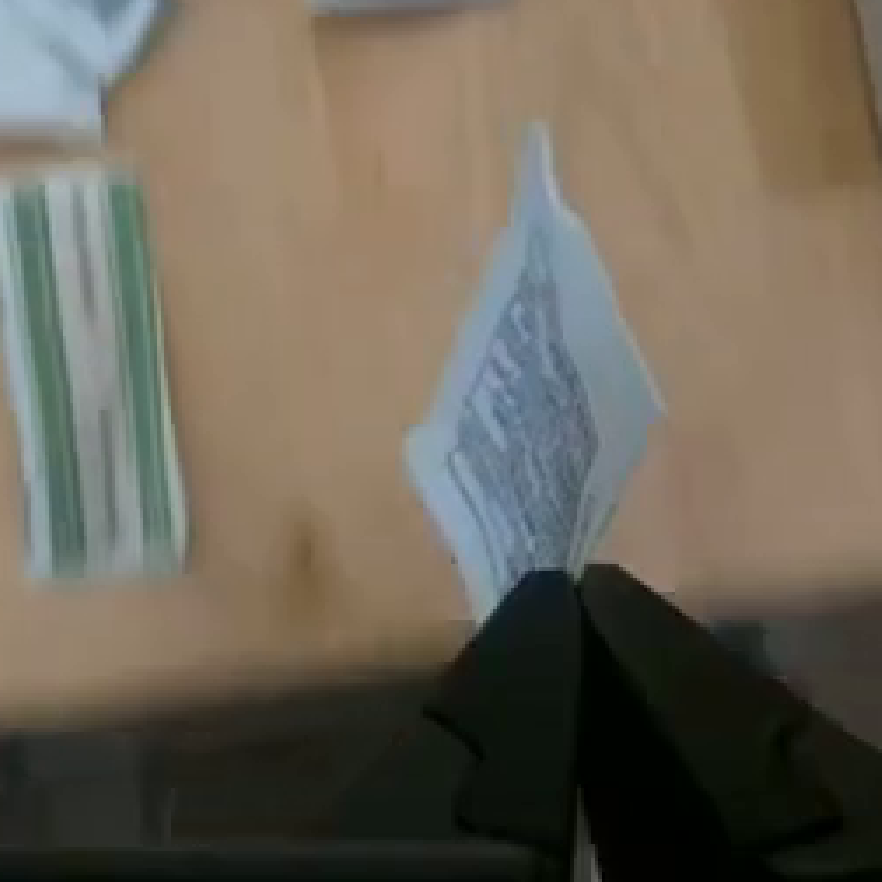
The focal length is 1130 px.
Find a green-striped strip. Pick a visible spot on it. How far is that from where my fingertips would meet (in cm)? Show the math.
Where the fingertips would meet: pixel (569, 604), depth ~ 10.9 cm
Green-striped strip: pixel (85, 358), depth ~ 24.4 cm
Ahead = object depth - fingertip depth = 24.4 - 10.9 = 13.5 cm
Right of the fingertips ~ -9.1 cm
Down from the fingertips ~ -3.0 cm
Straight-line distance = sqrt(ahead**2 + right**2 + down**2) = sqrt(13.5**2 + (-9.1)**2 + (-3.0)**2) = 16.6 cm
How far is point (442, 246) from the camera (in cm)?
25.2
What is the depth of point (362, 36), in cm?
26.3
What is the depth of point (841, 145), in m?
0.260
